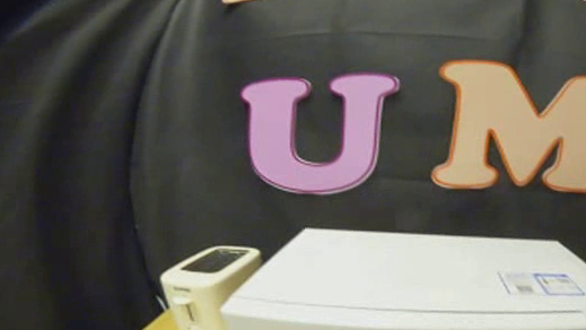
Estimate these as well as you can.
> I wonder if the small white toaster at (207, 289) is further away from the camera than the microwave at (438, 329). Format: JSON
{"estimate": true}
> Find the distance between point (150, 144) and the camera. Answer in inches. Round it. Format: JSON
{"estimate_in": 33}
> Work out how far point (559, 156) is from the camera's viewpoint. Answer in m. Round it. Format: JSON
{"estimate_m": 0.52}
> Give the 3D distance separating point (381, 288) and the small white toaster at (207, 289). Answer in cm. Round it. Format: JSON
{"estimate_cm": 36}
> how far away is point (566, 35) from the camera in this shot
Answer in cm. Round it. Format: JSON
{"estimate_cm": 49}
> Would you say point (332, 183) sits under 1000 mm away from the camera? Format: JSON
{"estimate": true}
